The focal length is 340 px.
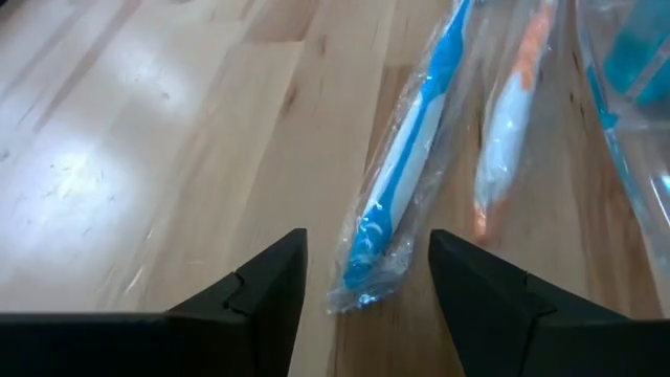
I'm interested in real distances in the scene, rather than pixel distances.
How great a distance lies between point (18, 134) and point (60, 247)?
9.3cm

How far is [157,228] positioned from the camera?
137 mm

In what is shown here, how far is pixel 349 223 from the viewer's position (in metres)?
0.122

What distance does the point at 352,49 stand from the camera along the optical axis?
0.561ft

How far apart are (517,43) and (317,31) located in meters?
0.099

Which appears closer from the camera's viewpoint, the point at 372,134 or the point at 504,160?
the point at 504,160

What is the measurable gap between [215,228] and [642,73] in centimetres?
16.6

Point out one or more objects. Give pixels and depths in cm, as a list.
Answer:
- wrapped blue toothbrush (393, 189): 11.6 cm
- orange-marked toothbrush (505, 148): 11.5 cm

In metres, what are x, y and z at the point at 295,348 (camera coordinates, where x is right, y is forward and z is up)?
(-0.013, 0.104, -0.048)

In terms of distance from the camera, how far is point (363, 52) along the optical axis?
0.553 feet

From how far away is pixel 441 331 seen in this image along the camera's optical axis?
0.326ft

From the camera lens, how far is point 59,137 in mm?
178

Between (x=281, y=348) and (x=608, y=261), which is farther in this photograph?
(x=608, y=261)

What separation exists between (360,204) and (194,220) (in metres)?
0.067

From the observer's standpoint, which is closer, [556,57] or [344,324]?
[344,324]

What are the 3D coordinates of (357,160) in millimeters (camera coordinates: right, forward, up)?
(8, 136, 12)

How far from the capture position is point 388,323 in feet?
0.339

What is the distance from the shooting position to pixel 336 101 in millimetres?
155
